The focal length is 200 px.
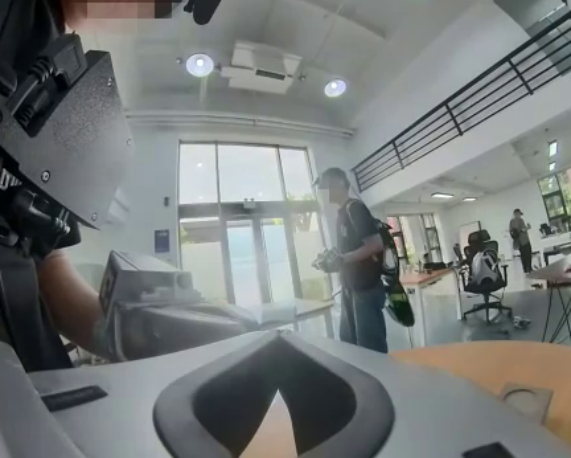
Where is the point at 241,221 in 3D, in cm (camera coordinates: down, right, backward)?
(-20.7, -126.0, -557.2)

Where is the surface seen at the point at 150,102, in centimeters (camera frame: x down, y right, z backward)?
(-364.2, -388.2, -447.5)

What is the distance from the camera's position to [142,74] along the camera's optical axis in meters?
3.959

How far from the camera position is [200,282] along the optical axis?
478.7 cm

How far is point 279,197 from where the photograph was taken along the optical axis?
618.1 centimetres

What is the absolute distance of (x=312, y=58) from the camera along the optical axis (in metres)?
4.869

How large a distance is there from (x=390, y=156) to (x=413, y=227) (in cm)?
385.5

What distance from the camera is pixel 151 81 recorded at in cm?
426.3

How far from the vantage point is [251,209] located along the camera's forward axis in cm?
576.6

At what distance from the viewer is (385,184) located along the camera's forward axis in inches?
228.65

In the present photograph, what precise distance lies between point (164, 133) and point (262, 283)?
5.207 meters

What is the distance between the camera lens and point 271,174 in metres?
6.263

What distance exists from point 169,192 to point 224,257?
223.0 cm

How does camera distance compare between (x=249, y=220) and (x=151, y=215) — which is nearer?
(x=151, y=215)

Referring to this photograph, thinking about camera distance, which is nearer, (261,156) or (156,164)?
(156,164)

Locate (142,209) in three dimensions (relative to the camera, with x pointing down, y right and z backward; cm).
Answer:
(-47.3, -355.1, -428.3)

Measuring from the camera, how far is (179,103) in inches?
189.26

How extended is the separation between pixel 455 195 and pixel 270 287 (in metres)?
7.364

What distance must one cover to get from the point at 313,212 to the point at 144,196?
502.4 centimetres

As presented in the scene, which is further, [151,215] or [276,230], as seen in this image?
[276,230]

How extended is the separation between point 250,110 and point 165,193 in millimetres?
3493
